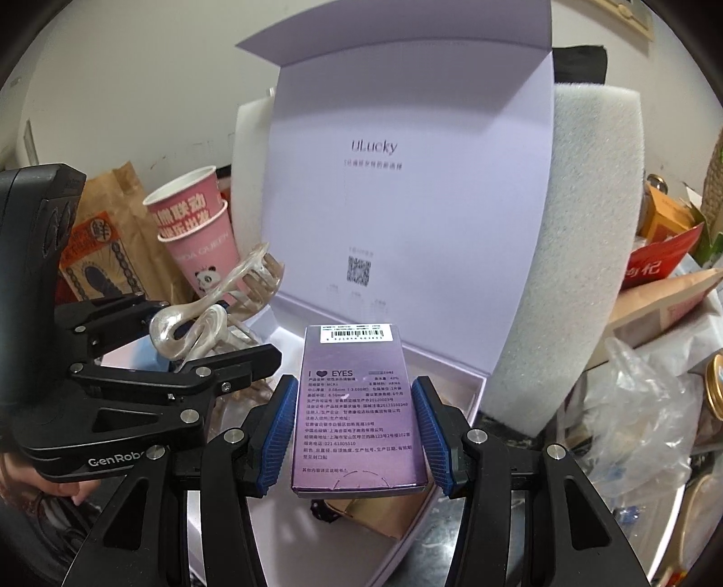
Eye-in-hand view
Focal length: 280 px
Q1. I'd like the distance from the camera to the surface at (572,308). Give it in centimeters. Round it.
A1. Approx. 13 centimeters.

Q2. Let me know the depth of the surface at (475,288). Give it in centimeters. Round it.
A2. Approx. 16 centimeters.

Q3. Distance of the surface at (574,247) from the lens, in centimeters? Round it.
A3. Approx. 12 centimeters.

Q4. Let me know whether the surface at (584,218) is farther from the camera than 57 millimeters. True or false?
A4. True.

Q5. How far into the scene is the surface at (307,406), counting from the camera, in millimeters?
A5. Approx. 110 millimeters.

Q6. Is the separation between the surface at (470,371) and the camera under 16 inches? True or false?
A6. True.

